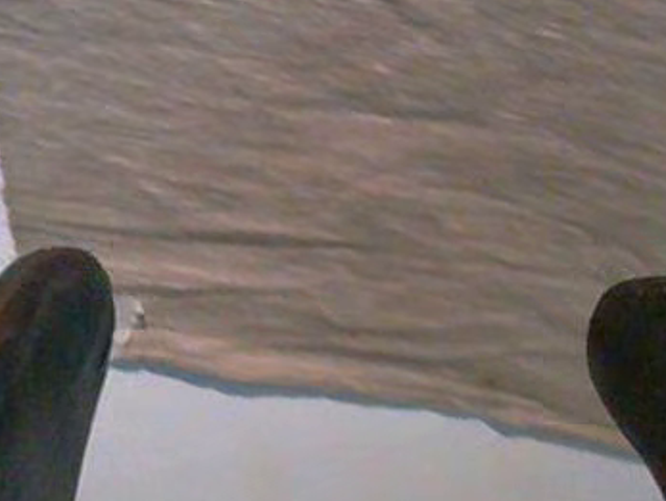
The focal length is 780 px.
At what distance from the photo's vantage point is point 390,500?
0.35 meters

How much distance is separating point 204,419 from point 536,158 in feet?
0.59

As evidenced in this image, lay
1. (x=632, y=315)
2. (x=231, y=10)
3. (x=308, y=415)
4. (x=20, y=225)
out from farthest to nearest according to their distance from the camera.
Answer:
(x=308, y=415)
(x=20, y=225)
(x=231, y=10)
(x=632, y=315)

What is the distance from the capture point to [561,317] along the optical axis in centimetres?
27.0

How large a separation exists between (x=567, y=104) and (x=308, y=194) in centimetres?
8.0

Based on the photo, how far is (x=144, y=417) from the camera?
32.9 cm

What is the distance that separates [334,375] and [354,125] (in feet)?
0.38

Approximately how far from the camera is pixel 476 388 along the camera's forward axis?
0.30 meters

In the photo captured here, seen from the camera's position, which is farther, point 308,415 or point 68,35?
point 308,415

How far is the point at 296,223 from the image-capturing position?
0.824 ft

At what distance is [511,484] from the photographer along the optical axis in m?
0.34

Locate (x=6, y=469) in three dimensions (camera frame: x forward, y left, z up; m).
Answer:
(0.064, 0.028, -0.019)

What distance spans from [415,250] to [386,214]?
0.059ft

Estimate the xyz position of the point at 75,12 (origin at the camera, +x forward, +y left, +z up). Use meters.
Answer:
(0.206, 0.070, 0.064)

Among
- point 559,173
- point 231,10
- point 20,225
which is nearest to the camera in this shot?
point 231,10

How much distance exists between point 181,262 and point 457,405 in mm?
124

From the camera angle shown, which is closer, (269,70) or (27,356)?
(27,356)

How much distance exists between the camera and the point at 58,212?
0.841 feet

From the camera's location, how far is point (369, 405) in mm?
316

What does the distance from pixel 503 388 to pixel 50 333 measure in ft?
0.80

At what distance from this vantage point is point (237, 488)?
13.97 inches

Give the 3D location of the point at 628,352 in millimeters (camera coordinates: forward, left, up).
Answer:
(97, -36, -13)
